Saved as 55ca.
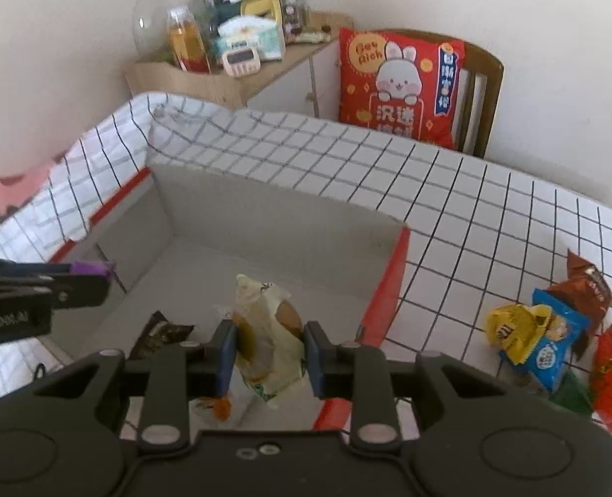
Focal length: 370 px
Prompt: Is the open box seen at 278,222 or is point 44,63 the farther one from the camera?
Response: point 44,63

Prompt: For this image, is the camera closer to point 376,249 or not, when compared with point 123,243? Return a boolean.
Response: true

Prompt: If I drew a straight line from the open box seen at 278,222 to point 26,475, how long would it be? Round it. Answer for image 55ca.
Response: 12 in

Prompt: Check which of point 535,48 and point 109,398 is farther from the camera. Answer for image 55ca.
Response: point 535,48

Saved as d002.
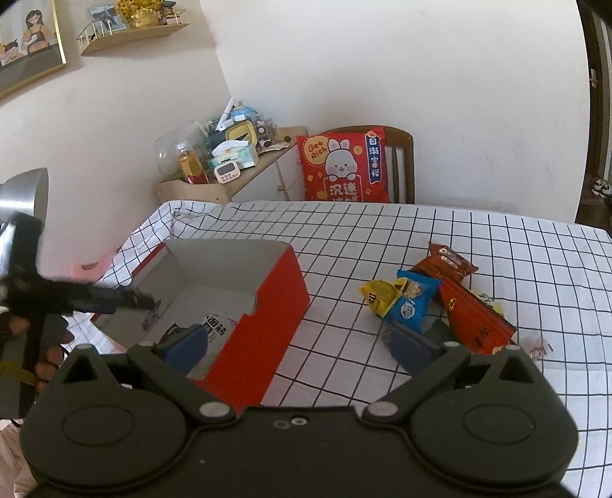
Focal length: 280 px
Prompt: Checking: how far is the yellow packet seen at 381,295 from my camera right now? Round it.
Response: 14 in

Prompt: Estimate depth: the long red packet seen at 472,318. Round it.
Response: 10 in

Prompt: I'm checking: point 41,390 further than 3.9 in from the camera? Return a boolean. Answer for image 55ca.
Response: false

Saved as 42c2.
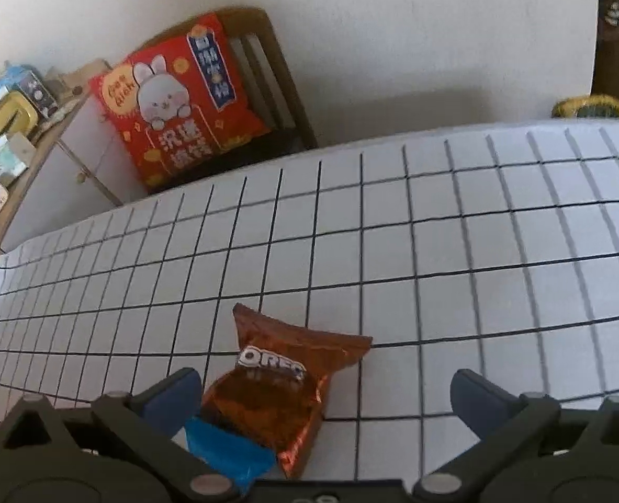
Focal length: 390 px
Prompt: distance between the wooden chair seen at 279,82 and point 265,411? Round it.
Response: 32 in

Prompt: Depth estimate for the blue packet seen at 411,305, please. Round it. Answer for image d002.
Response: 13 in

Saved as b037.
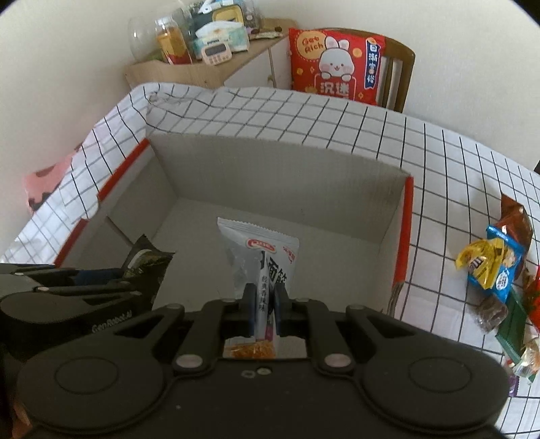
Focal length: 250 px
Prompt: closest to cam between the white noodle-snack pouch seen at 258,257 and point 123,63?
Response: the white noodle-snack pouch seen at 258,257

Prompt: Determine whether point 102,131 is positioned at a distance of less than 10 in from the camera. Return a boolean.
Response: false

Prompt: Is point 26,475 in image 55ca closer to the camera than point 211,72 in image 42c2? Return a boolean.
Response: true

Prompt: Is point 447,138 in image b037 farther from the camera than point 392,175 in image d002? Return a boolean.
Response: false

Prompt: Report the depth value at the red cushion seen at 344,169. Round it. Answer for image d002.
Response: 41 in

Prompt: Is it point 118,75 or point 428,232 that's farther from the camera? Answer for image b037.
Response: point 118,75

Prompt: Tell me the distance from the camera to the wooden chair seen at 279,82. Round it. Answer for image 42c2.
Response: 34 in

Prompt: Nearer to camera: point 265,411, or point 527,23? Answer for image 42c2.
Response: point 265,411

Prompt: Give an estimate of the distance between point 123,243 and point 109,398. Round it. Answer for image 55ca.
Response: 13 in

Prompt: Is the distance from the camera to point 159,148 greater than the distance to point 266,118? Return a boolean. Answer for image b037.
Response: false

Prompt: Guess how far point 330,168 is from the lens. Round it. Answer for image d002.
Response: 42 in

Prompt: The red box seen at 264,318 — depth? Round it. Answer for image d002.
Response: 13 in

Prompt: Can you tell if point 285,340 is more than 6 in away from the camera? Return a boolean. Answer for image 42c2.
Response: true

